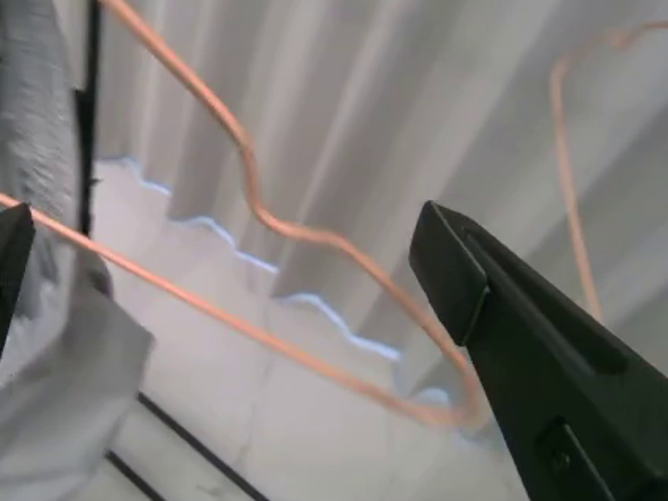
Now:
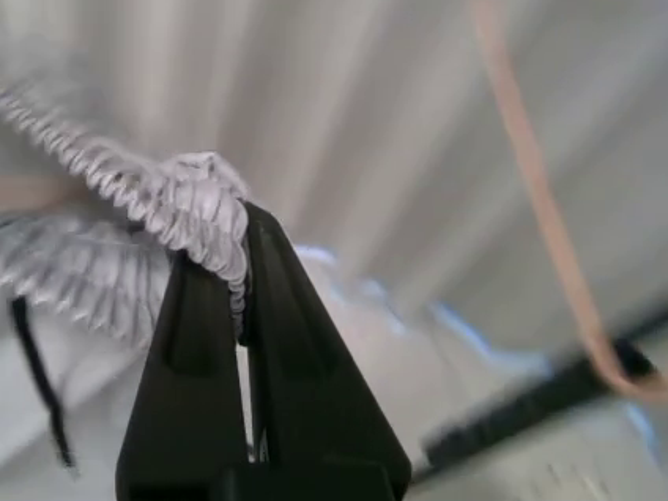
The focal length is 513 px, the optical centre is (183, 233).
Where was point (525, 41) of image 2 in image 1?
[607, 166]
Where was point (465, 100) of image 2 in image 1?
[544, 213]
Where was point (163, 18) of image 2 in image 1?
[264, 109]
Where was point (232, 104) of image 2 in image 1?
[317, 191]
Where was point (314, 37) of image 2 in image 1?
[401, 140]
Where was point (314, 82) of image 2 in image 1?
[397, 181]
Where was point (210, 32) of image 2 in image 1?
[305, 125]
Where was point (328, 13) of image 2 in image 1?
[417, 121]
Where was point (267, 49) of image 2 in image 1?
[356, 146]
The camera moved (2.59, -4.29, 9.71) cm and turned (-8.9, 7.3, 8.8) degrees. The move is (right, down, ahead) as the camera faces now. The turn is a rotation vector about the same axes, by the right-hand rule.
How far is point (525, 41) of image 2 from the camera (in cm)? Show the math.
In image 1: (607, 166)
Lens distortion: too large to triangulate
Depth ≈ 81.4 cm
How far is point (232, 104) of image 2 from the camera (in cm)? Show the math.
In image 1: (317, 191)
Lens distortion: small
With the camera's turn undone = (317, 191) rotated by (8.9, -7.3, -8.8) degrees = (238, 96)
Disparity in y = 96 - 104 = -8 px, too small to triangulate
Depth ≈ 119.5 cm
